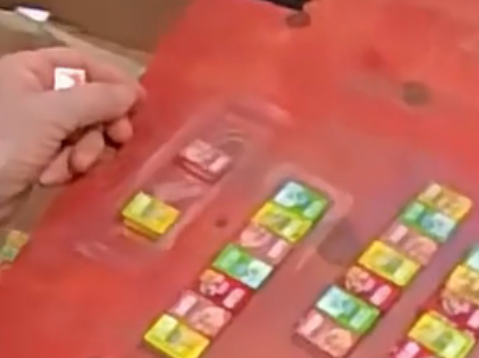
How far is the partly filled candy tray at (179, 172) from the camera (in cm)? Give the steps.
Edges: (98, 260), (262, 104)
True size ≈ 11.8 cm
Apparent size = √((262 − 98)² + (260 − 104)²) = 226 px
Focal length ≈ 1010 px
Distance from the camera = focal length × true size ÷ apparent size = 1010 × 11.8 ÷ 226 = 52.7 cm
